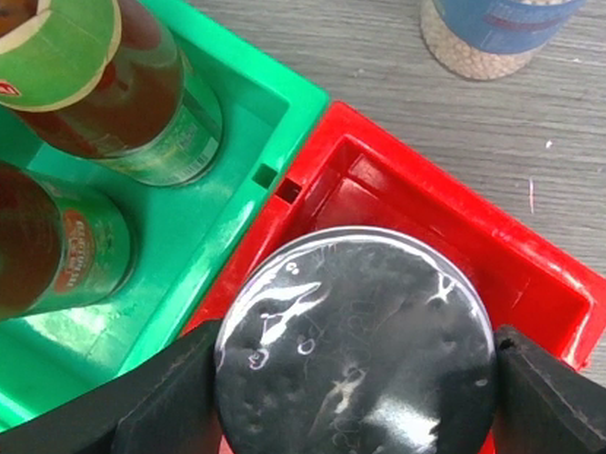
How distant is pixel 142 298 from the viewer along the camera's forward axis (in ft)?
0.962

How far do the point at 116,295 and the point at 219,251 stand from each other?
10.1 centimetres

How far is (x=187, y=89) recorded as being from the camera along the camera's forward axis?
218mm

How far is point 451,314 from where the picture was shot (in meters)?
0.118

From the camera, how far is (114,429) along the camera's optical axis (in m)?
0.087

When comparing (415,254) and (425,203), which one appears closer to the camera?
(415,254)

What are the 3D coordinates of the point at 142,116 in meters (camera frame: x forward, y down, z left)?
(0.196, -0.033, 0.047)

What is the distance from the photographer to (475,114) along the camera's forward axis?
0.948 ft

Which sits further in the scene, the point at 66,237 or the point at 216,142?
the point at 216,142

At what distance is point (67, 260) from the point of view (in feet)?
0.714

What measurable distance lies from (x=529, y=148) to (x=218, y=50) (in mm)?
150

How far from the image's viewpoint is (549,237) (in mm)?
283

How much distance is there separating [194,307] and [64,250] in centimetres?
4.6

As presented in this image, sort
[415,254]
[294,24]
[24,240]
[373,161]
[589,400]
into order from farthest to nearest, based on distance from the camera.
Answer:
1. [294,24]
2. [373,161]
3. [24,240]
4. [415,254]
5. [589,400]

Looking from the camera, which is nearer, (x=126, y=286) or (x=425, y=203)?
(x=425, y=203)

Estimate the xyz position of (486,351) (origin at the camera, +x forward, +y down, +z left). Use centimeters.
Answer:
(11.8, 2.4, -3.5)

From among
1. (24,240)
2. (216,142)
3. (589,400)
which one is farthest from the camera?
(216,142)

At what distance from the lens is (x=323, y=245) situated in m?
0.119

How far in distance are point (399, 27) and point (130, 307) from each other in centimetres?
17.8

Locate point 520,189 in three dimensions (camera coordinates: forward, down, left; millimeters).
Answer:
(285, -18, -101)

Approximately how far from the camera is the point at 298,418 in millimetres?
121

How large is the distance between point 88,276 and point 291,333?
0.456 feet
